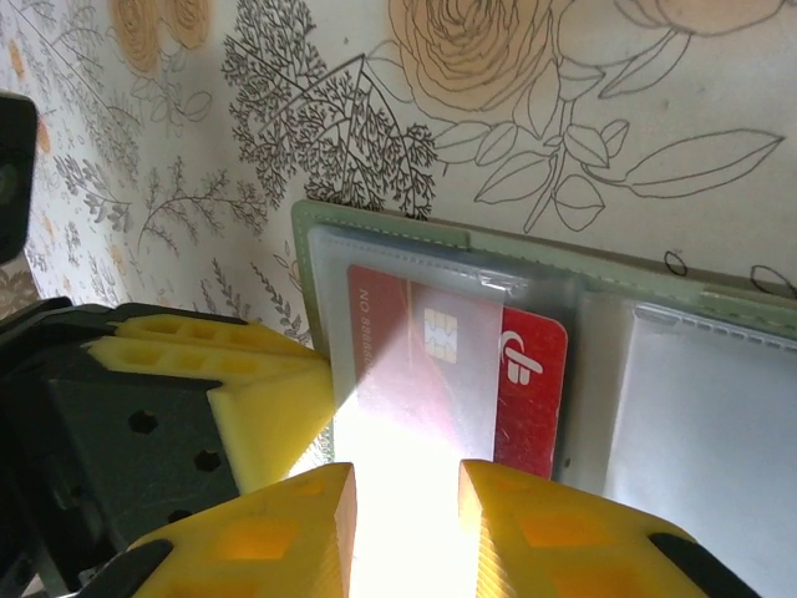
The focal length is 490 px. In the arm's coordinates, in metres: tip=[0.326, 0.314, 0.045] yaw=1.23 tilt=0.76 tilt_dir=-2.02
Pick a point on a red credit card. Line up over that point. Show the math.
Red credit card: pixel (532, 339)
Where the gripper would land: (473, 433)
Error right in the picture ≈ 0.012 m
Error up in the picture ≈ 0.026 m
Picture right, in the arm's axes = (cos(yaw), sin(yaw)) = (cos(1.23), sin(1.23)) = (0.334, 0.942)
Picture up, in the arm's axes = (-sin(yaw), cos(yaw)) = (-0.942, 0.334)
Move = error right × picture right + error up × picture up = 0.012 × (0.334, 0.942) + 0.026 × (-0.942, 0.334) = (-0.020, 0.020) m
Target = tip + move = (0.326, 0.314) + (-0.020, 0.020) = (0.306, 0.334) m
Length of the move = √((-0.020)² + 0.020²) = 0.028 m
Lined up to begin with (within 0.02 m)? 0.028 ≥ 0.02, so no
